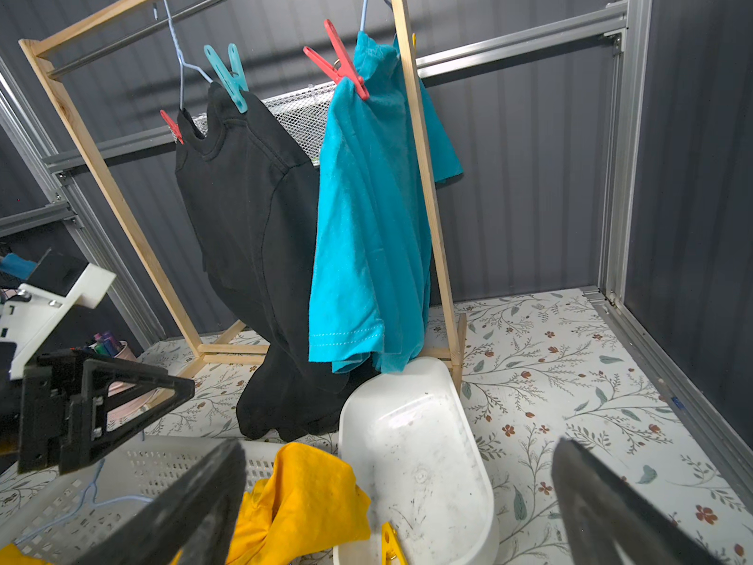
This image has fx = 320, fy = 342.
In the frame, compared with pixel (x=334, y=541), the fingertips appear higher.
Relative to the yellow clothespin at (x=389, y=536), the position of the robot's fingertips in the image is higher.
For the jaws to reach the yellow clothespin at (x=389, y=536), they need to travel 1.6 centimetres left, 30.1 centimetres down and 12.8 centimetres forward.
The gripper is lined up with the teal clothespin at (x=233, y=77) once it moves 17.2 centimetres left and 11.4 centimetres up.
